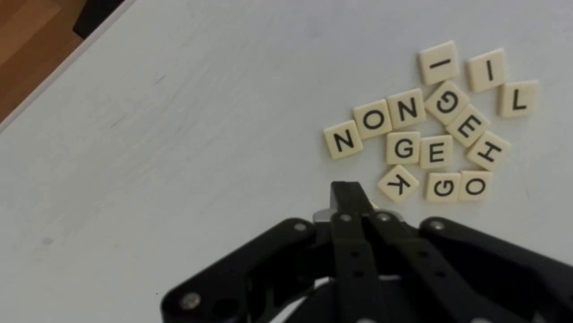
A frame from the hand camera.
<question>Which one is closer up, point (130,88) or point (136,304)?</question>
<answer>point (130,88)</answer>
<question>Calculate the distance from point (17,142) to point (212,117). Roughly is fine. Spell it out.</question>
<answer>one hundred twenty-one millimetres</answer>
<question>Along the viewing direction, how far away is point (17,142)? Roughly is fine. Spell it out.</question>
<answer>two hundred millimetres</answer>
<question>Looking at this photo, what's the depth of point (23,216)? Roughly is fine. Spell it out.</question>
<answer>two hundred fourteen millimetres</answer>
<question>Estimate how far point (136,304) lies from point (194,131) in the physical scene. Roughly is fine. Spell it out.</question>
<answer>one hundred thirty-six millimetres</answer>
